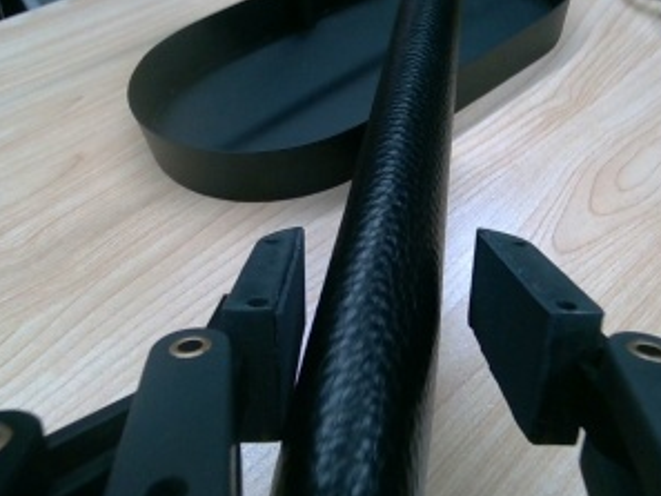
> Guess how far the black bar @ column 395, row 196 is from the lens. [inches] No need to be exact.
4 inches
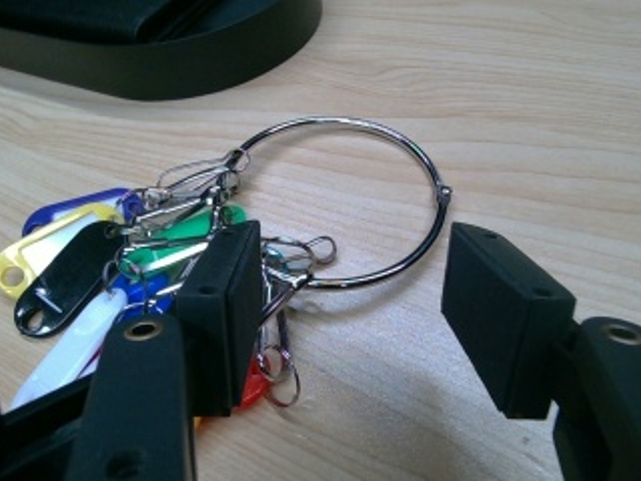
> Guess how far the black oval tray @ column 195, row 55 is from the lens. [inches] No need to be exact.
8 inches
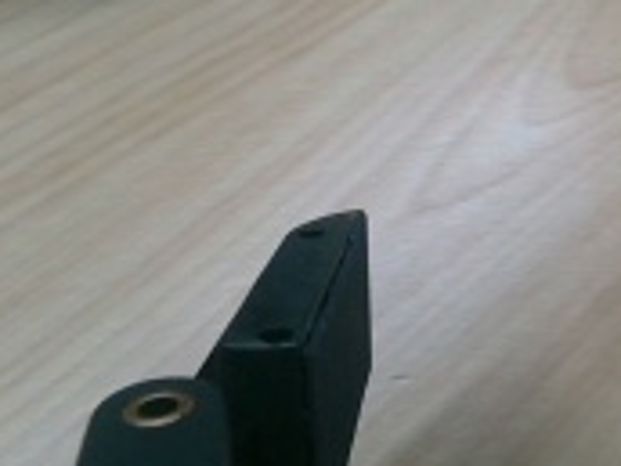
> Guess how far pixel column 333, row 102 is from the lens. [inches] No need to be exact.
6 inches
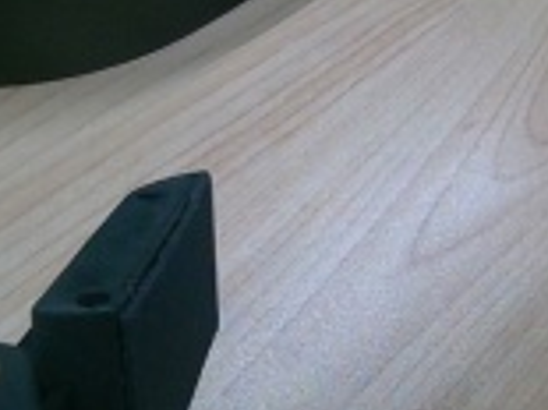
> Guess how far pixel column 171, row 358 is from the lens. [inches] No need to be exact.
3 inches
